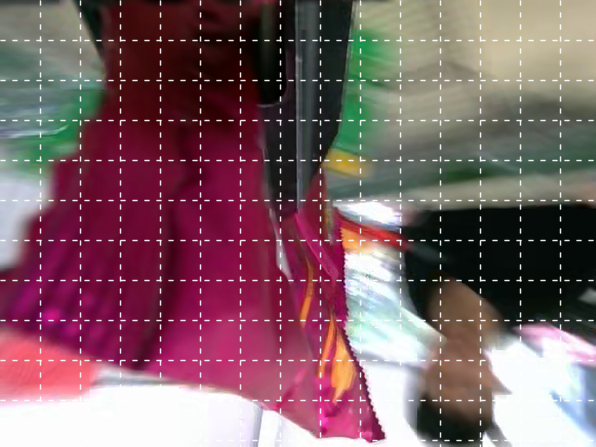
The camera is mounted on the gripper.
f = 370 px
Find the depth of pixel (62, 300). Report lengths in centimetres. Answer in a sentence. I'd say 4.9 cm.
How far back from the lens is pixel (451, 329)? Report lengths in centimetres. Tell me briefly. 79.9 cm or so.
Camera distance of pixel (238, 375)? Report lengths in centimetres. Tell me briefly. Roughly 6.6 cm.
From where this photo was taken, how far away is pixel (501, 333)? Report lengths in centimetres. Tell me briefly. Roughly 80.8 cm from the viewpoint.
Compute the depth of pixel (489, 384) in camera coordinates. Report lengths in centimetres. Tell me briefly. 72.8 cm.
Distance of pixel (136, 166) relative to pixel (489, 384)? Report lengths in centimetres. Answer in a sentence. My estimate is 85.0 cm.
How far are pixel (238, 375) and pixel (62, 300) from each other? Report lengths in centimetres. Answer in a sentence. The distance is about 3.2 cm.
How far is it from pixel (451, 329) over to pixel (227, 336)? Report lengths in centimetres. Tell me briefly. Best guess: 83.8 cm.
